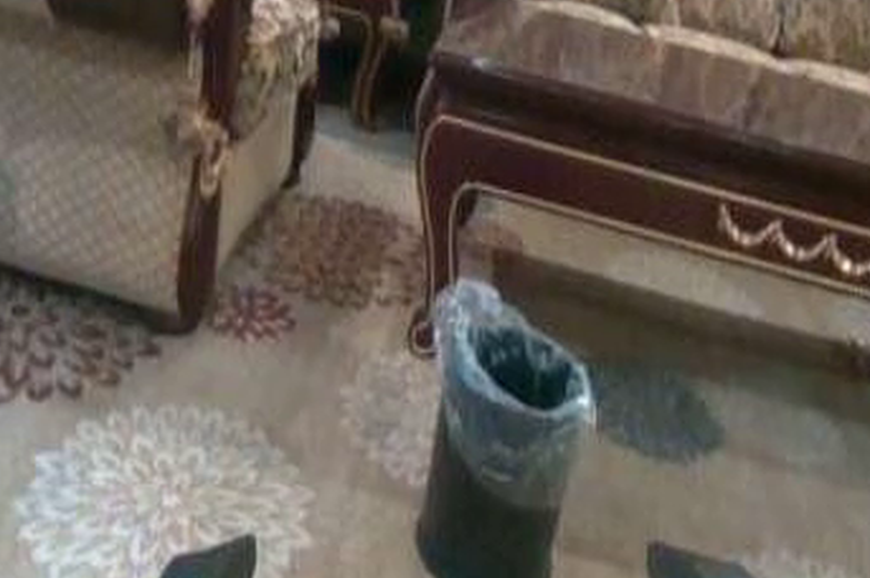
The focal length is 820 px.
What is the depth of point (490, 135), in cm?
169.8
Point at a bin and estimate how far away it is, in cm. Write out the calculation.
Position in the image: (503, 462)
Edges: (434, 440), (578, 452)
Size in pixels = √((578 − 434)² + (452 − 440)²) = 144 px
Physical size ≈ 22.4 cm
Distance = focal length × physical size / size in pixels = 820 × 22.4 / 144 = 127.6 cm
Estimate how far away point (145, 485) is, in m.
1.344
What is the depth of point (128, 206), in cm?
160.9
